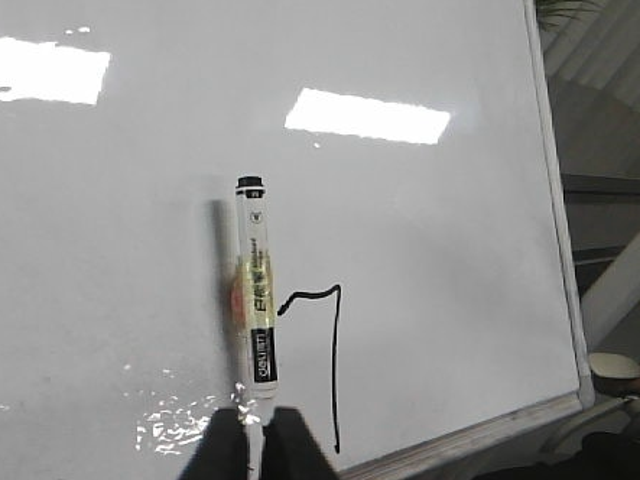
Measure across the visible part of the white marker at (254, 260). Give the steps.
True span ≈ 12.4 cm
Opposite edges: (248, 176), (264, 398)
Span in the image = √((264 - 248)² + (398 - 176)²) = 223 px
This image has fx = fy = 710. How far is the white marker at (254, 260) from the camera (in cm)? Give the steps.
Distance from the camera = focal length · true span / span in the image = 710 · 12.4 / 223 = 39.5 cm
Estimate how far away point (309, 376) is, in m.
0.433
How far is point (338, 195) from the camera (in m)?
0.465
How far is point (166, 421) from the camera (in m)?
0.363
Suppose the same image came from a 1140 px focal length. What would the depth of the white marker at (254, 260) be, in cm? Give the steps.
Distance from the camera = focal length · true span / span in the image = 1140 · 12.4 / 223 = 63.4 cm
